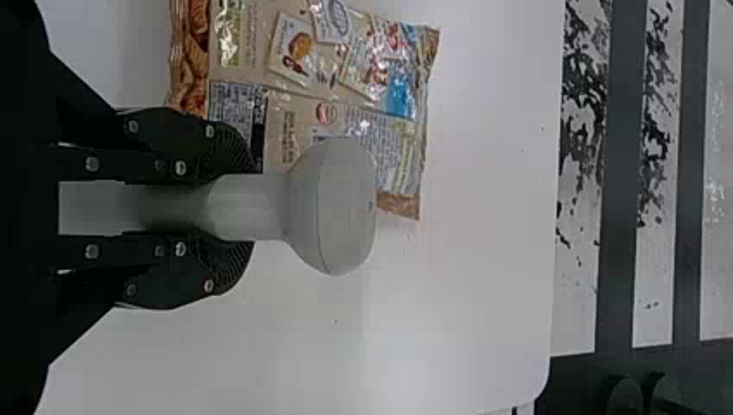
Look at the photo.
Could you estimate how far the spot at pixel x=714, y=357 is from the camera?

2319 mm.

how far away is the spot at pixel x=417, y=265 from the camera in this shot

354 mm.

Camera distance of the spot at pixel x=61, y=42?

228 mm.

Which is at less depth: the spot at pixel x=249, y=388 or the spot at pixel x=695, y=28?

The spot at pixel x=249, y=388.

